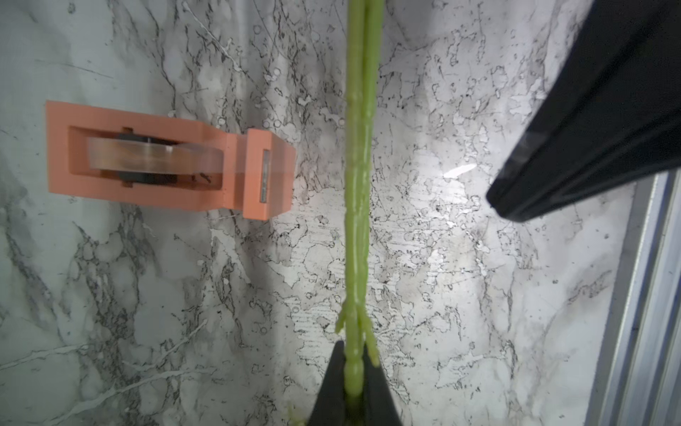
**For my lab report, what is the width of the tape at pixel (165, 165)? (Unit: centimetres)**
1.4cm

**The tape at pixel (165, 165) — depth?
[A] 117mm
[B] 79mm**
[A]

